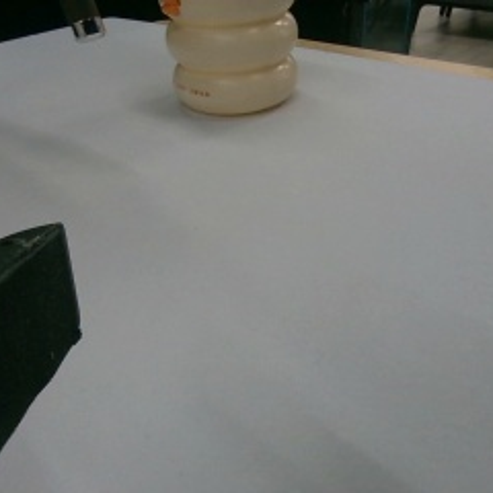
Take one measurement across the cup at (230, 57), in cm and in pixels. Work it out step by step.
Physical size ≈ 8.9 cm
Opposite edges: (175, 57), (292, 57)
Size in the image = 292 − 175 = 117 px
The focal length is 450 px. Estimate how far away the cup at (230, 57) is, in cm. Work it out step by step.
Depth = focal length × physical size / size in the image = 450 × 8.9 / 117 = 34.2 cm
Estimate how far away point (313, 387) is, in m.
0.155
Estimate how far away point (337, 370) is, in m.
0.160
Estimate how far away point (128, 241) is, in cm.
22.8
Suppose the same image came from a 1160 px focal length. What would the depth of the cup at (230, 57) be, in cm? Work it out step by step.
Depth = focal length × physical size / size in the image = 1160 × 8.9 / 117 = 88.2 cm
